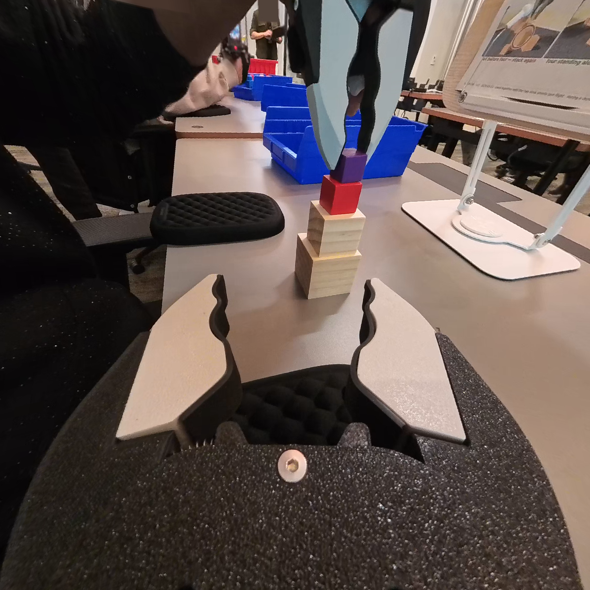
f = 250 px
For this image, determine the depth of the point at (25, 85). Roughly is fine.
I'd say 24 cm.

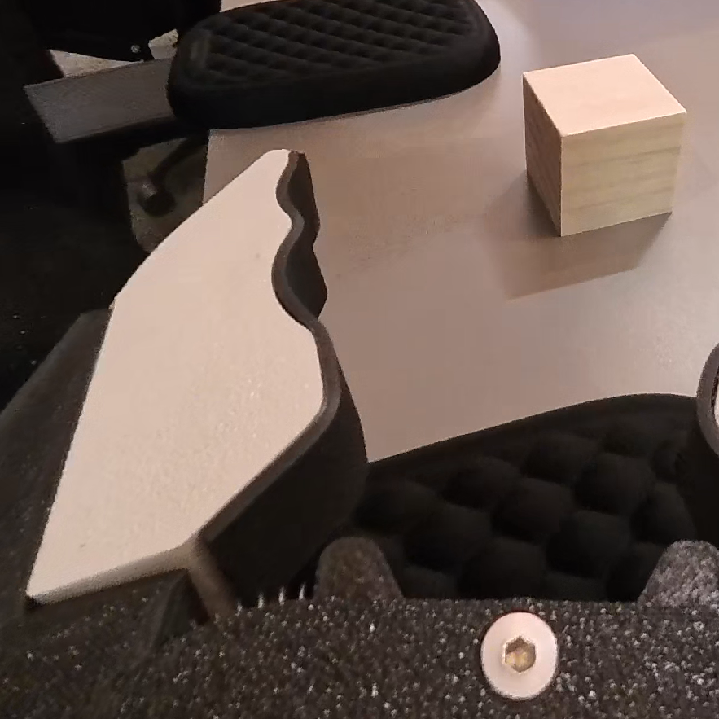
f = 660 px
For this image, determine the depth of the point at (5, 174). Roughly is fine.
I'd say 32 cm.

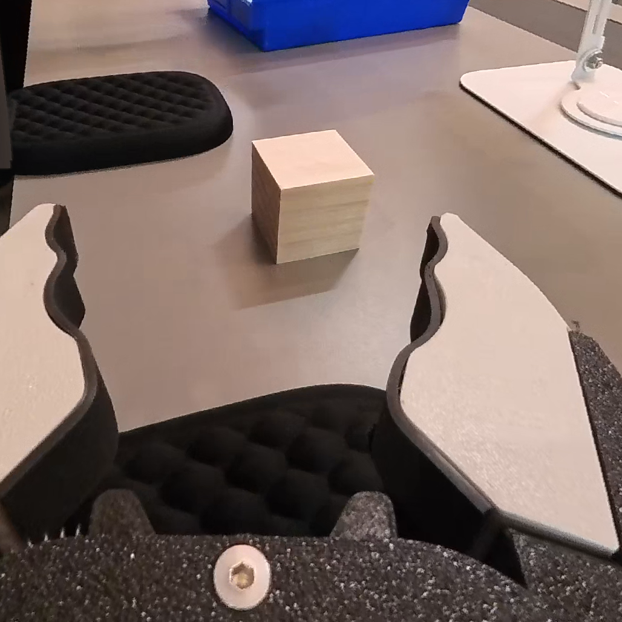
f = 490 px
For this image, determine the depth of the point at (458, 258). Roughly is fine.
I'd say 11 cm.

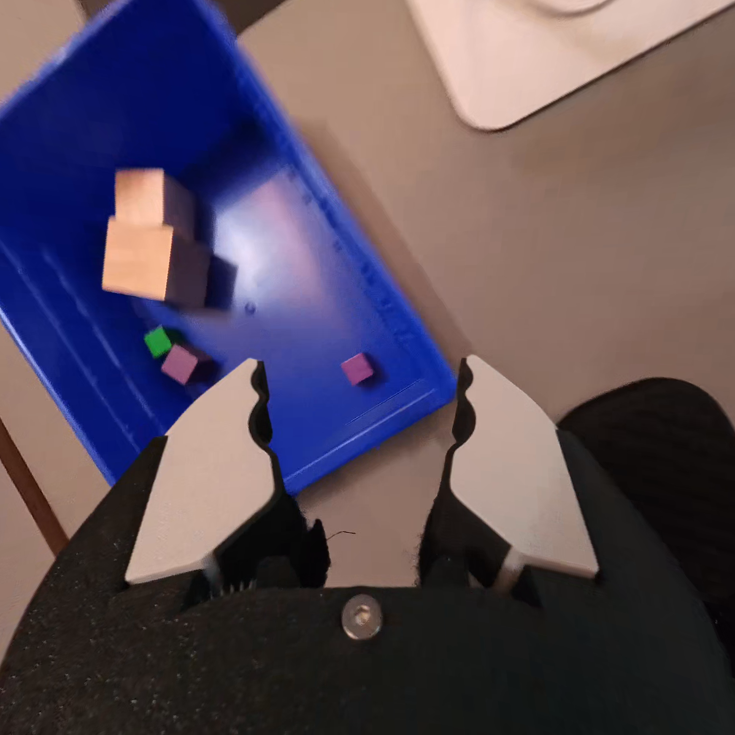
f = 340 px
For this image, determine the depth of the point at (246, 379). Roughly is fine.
I'd say 11 cm.

